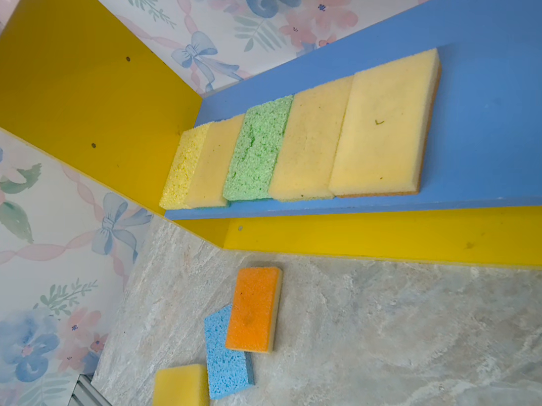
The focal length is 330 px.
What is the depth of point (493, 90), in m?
0.248
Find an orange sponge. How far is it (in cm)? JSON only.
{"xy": [250, 335], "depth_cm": 46.4}
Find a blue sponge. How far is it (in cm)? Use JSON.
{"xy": [227, 364], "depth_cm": 49.2}
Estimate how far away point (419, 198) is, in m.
0.257
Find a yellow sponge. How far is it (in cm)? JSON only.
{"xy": [181, 388], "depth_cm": 52.1}
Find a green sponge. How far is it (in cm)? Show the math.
Pixel: (267, 117)
Edges: (244, 200), (267, 103)
Span in pixels = sqrt((267 - 244)^2 + (200 - 103)^2) = 100 px
Physical span: about 11.8 cm
Distance from the camera = focal length * physical span / span in pixels = 330 * 11.8 / 100 = 38.9 cm
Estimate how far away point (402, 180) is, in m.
0.251
